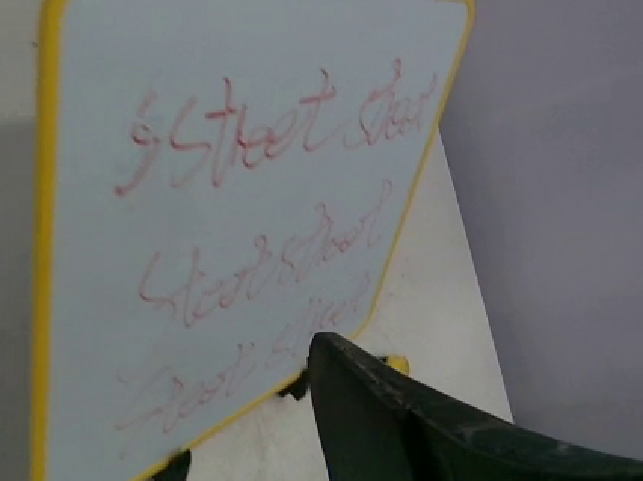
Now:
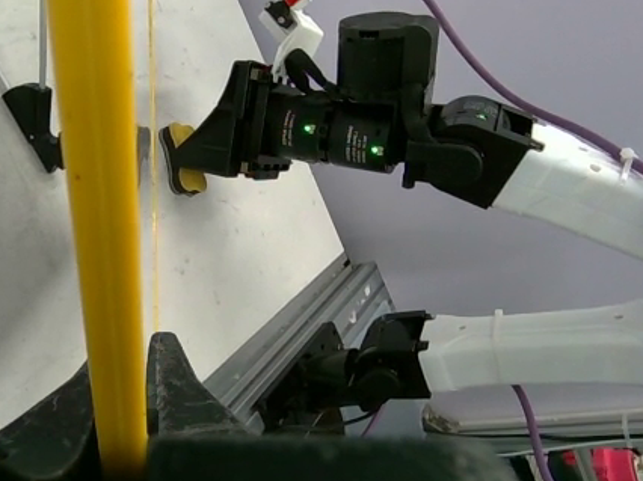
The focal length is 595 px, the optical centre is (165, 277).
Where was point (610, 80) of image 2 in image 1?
out of view
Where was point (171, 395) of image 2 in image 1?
on the gripper
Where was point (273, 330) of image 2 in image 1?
out of view
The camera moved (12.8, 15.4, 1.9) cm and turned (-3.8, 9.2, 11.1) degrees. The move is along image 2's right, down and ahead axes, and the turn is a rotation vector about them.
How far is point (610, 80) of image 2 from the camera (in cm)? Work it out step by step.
Same point in image 1: out of view, so can't triangulate
Depth ≈ 64.9 cm
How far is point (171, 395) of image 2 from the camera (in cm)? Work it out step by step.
Same point in image 1: it moves with the camera, so can't triangulate
Depth ≈ 9.9 cm
